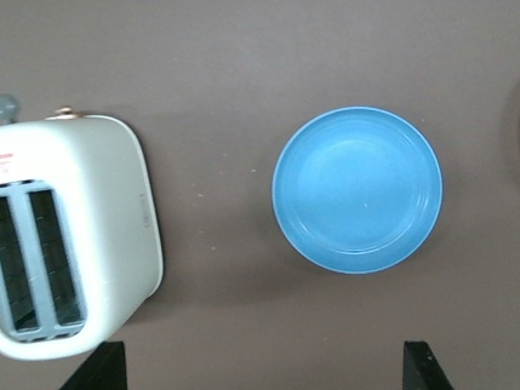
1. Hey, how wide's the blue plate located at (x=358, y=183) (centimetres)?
I'd estimate 19.8 centimetres.
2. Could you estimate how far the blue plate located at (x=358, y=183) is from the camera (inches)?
The blue plate located at (x=358, y=183) sits about 22.4 inches away.
